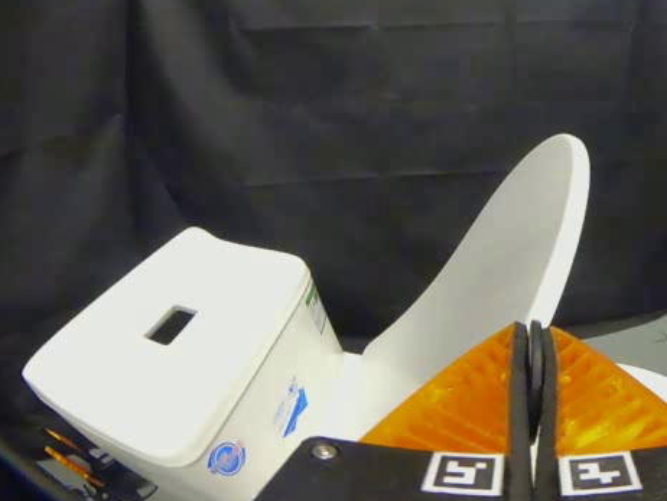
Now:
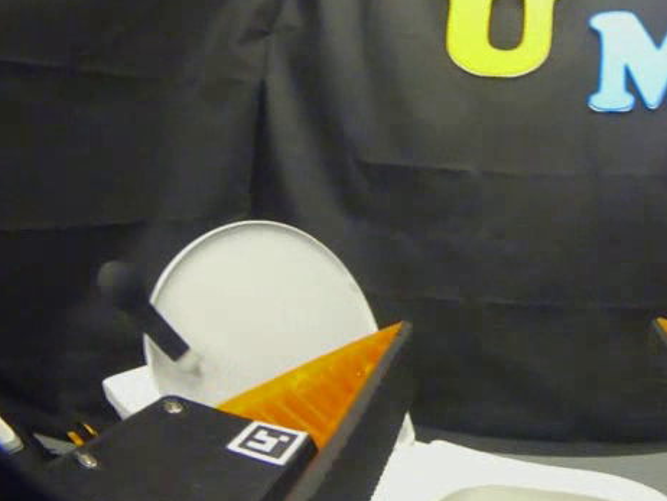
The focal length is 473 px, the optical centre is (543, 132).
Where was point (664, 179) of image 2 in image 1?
[578, 30]
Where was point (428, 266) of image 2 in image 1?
[334, 140]
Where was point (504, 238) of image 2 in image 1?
[414, 100]
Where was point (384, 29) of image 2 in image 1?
out of view
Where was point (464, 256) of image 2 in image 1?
[372, 124]
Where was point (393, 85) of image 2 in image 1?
out of view
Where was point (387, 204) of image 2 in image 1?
[282, 76]
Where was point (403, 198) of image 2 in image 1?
[299, 67]
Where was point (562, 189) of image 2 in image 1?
[471, 43]
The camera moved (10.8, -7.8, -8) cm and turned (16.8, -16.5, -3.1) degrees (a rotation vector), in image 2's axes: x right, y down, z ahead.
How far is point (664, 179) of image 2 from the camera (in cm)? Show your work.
Match in image 1: (578, 30)
Lens distortion: too large to triangulate
Depth by eye ≈ 116.6 cm
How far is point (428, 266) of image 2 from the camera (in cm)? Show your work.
Match in image 1: (334, 140)
Lens distortion: too large to triangulate
Depth by eye ≈ 113.0 cm
